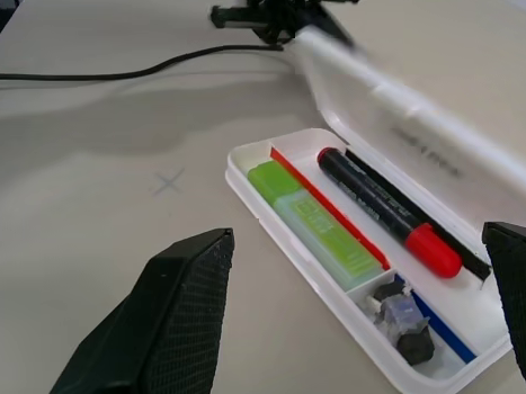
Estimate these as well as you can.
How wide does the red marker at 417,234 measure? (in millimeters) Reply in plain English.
From the image, the width of the red marker at 417,234 is estimated at 18mm.
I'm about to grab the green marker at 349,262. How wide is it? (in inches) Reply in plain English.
Width-wise, the green marker at 349,262 comes in at 1.0in.
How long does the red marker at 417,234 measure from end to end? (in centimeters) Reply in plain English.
In the real world, the longest dimension of the red marker at 417,234 is about 12.2cm.
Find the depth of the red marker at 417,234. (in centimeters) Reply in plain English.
The camera is separated from the red marker at 417,234 by 26.5cm.
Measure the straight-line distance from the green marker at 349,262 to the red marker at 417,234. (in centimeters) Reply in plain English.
Measured in 3D, the distance from the green marker at 349,262 to the red marker at 417,234 is 4.9cm.
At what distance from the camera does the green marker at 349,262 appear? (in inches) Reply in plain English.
The camera sees the green marker at 349,262 at a depth of 9.5in.
